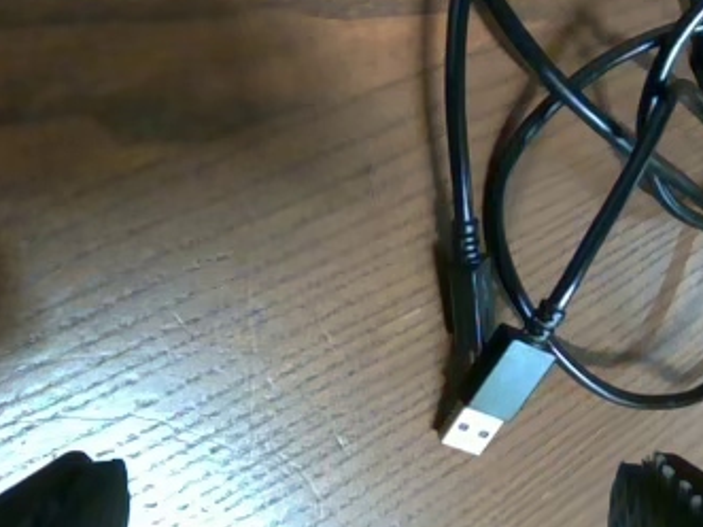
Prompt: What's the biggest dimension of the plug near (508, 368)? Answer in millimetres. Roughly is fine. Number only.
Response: 33

